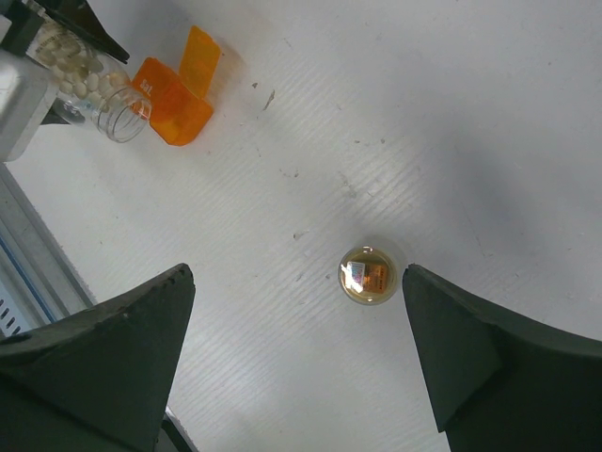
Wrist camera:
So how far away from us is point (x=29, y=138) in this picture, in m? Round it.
0.14
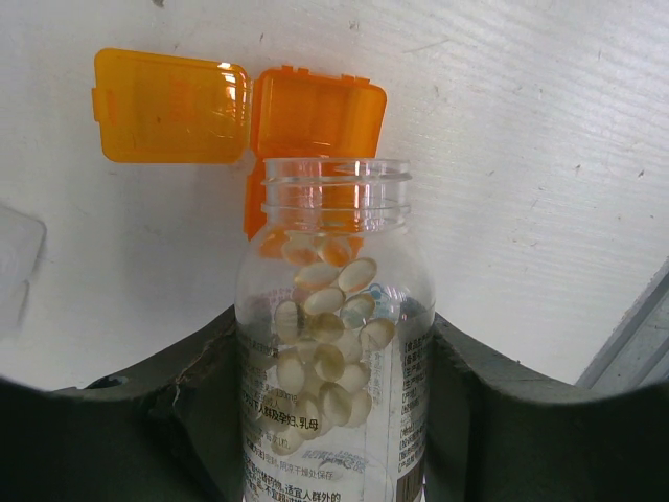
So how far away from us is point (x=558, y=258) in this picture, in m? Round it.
0.18
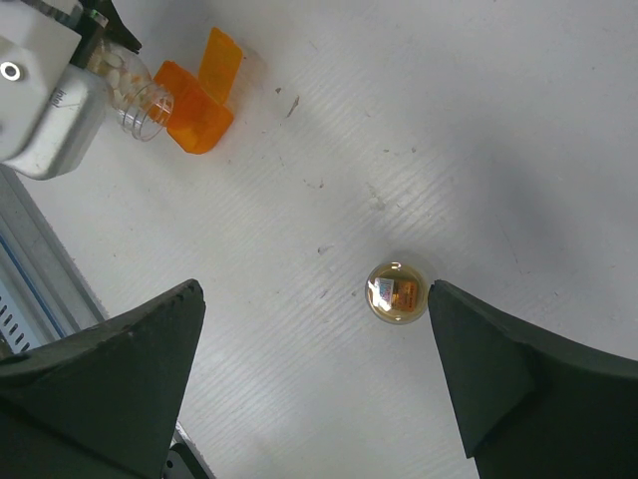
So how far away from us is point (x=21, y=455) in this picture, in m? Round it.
0.06
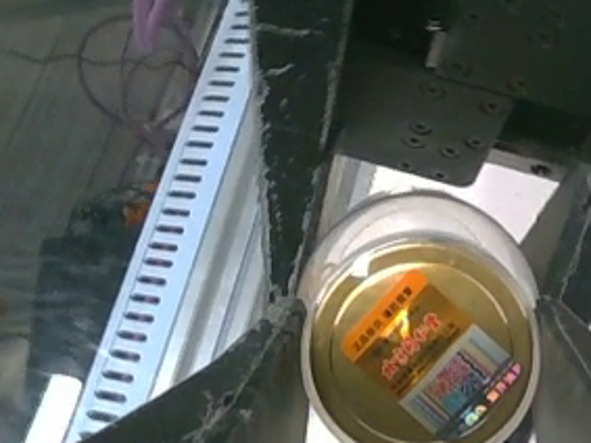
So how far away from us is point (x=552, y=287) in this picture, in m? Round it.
0.17
